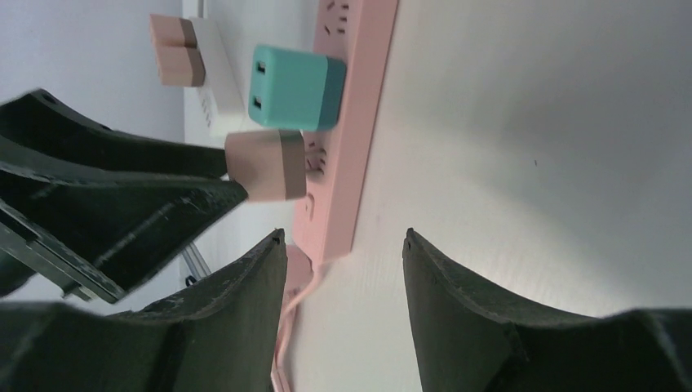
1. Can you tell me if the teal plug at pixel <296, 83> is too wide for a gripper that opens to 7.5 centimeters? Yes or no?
No.
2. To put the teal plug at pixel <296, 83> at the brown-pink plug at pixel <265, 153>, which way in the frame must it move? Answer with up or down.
Down.
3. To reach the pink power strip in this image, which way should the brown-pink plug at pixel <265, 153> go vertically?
Up.
